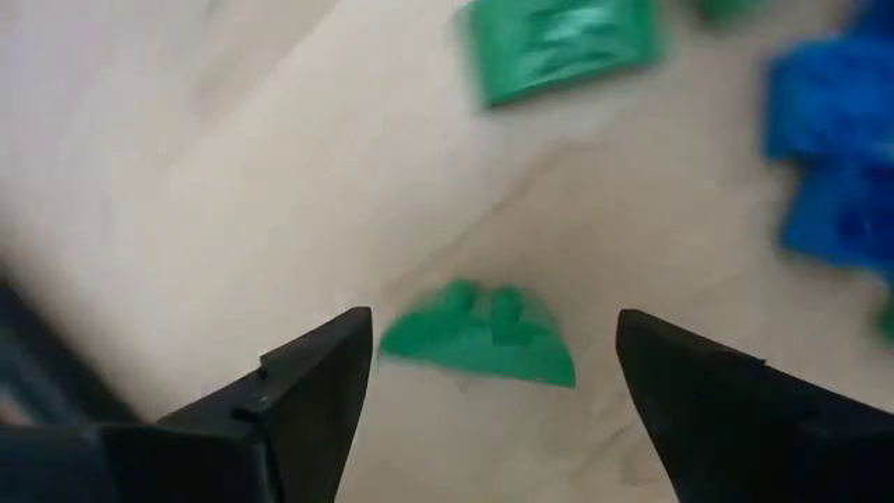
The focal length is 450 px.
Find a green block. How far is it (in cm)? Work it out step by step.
Location: (482, 336)
Edge pixels: (402, 316), (562, 339)
Apparent span = √((562 − 402)² + (339 − 316)²) = 162 px
Real span ≈ 5.6 cm
Depth = focal length × real span / apparent span = 450 × 5.6 / 162 = 15.6 cm
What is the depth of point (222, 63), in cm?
17.2
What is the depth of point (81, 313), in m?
0.194
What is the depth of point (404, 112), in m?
0.168
